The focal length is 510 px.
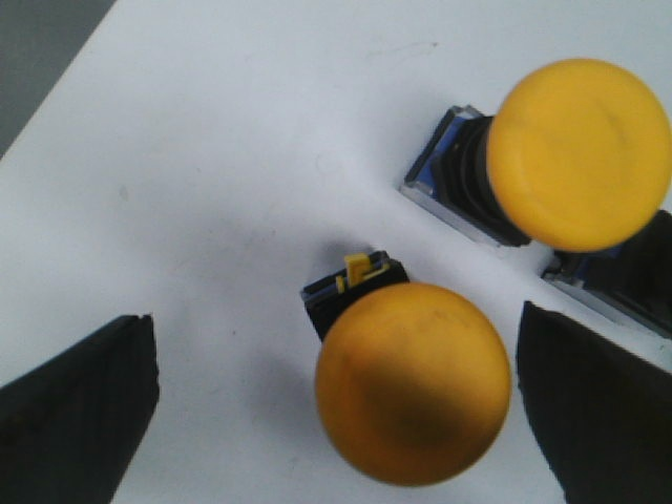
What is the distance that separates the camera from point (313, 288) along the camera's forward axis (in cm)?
15.5

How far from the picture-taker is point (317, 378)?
4.09 inches

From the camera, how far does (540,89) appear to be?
4.08 inches

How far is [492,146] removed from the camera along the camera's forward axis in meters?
0.105

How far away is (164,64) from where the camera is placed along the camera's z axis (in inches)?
6.57

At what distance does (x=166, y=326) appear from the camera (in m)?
0.167

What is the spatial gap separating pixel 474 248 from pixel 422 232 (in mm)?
19

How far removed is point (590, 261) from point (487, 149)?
7.4cm

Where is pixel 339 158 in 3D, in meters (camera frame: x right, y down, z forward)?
(0.001, -0.024, 0.173)

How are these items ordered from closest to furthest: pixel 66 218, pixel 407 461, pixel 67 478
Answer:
pixel 67 478 → pixel 407 461 → pixel 66 218

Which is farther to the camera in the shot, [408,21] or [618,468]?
[408,21]

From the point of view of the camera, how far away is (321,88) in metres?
0.172

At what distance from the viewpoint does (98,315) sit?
0.165 meters

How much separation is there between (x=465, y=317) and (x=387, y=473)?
0.033m

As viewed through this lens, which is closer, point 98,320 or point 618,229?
point 618,229

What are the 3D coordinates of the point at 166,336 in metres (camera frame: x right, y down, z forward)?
(-0.055, 0.035, 0.167)

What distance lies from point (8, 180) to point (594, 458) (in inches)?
6.73

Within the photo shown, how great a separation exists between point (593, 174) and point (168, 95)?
0.127m

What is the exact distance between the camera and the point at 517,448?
7.13 inches

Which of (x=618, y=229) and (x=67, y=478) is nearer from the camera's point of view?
(x=67, y=478)

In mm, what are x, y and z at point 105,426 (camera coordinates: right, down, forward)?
(-36, 31, 81)

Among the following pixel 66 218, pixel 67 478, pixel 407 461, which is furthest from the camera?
pixel 66 218

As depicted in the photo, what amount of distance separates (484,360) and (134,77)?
0.446 feet
